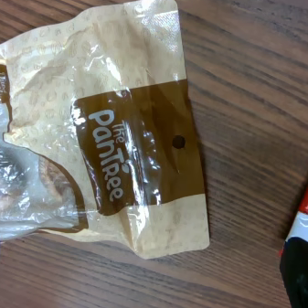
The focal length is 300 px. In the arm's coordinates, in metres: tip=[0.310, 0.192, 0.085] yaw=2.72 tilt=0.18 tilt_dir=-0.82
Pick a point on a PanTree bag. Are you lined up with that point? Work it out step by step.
PanTree bag: at (99, 153)
Where the gripper would land: (165, 157)
Error right in the image ≈ -0.036 m
Error up in the image ≈ 0.004 m
Image right, in the arm's axes = (cos(yaw), sin(yaw)) = (cos(2.72), sin(2.72)) = (-0.912, 0.409)
Image up, in the arm's axes = (-sin(yaw), cos(yaw)) = (-0.409, -0.912)
Move = error right * image right + error up * image up = -0.036 * (-0.912, 0.409) + 0.004 * (-0.409, -0.912) = (0.031, -0.018) m
Goal = tip + move = (0.310, 0.192) + (0.031, -0.018) = (0.341, 0.174) m
Distance to move = sqrt(0.031^2 + (-0.018)^2) = 0.036 m
Lined up (within 0.02 m)? 0.036 >= 0.02, so no
